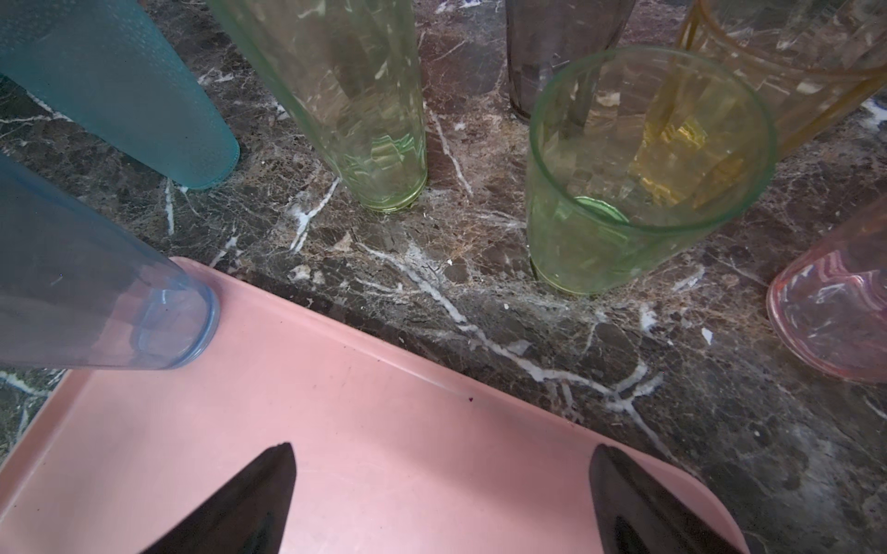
### Turning the photo upside down by flipping it top to bottom, on which side would the frosted tumbler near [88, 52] appear, left or right?
Left.

### If the frosted tumbler is the target, is a leftward correction in the camera view the wrong move?
No.

